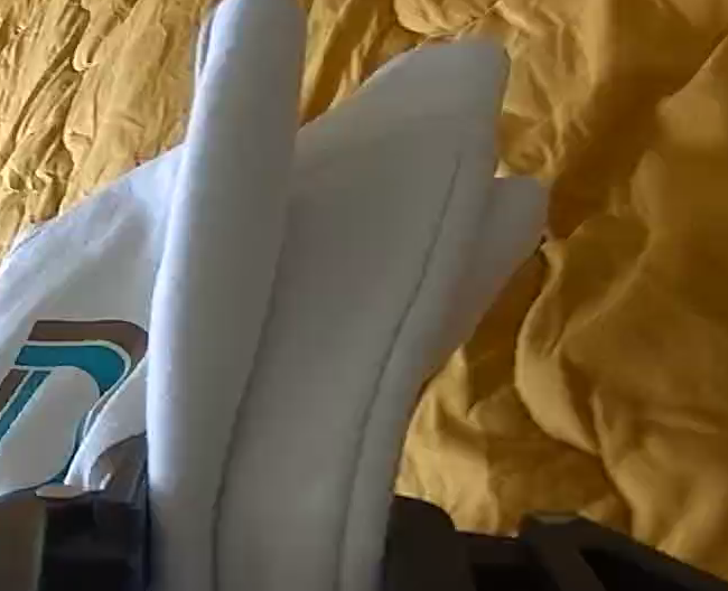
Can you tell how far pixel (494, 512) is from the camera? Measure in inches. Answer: 10.0 in
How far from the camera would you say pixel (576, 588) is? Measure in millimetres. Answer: 78 mm
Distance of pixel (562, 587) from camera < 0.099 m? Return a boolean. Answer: true
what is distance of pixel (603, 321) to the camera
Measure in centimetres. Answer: 25.0 cm
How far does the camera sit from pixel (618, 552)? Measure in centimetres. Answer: 8.6 cm
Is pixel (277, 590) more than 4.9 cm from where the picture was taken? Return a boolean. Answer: true
